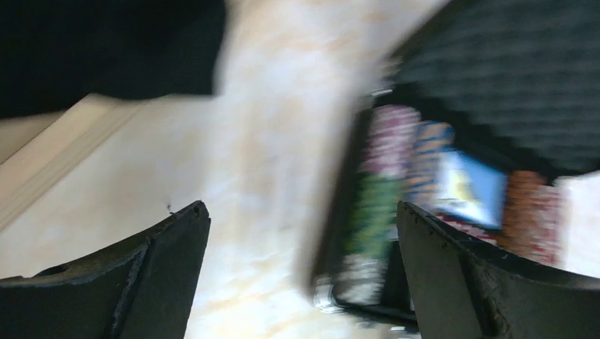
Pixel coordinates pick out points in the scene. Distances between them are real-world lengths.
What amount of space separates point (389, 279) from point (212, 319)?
0.556ft

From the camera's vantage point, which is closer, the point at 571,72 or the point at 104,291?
the point at 104,291

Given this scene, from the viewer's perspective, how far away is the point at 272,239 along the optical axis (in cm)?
29.5

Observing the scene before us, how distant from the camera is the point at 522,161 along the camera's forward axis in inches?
14.58

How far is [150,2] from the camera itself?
23.3 centimetres

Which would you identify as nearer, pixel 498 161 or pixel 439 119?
pixel 439 119

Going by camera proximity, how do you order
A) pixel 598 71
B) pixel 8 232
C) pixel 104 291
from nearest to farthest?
pixel 104 291 → pixel 8 232 → pixel 598 71

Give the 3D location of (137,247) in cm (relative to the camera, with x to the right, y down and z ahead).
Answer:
(-4.5, 2.2, 9.1)

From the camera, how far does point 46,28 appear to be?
0.736ft

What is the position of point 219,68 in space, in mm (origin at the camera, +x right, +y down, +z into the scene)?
(-72, -91, 293)

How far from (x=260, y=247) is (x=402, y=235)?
0.570ft

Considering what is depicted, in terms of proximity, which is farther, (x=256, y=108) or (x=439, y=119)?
(x=439, y=119)

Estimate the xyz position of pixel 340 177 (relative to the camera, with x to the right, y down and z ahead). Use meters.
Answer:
(0.040, 0.007, 0.326)

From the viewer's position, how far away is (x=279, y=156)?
1.005 ft

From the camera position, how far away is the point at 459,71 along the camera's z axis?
0.974 ft

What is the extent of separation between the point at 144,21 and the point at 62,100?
0.082 m

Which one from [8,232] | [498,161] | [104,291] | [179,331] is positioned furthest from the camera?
[498,161]

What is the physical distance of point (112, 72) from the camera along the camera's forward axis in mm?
209

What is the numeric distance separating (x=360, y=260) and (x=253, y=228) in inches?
3.76

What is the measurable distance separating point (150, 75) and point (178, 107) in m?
0.060

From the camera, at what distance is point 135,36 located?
217mm

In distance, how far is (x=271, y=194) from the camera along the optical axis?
0.299m

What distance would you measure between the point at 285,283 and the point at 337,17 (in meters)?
0.277
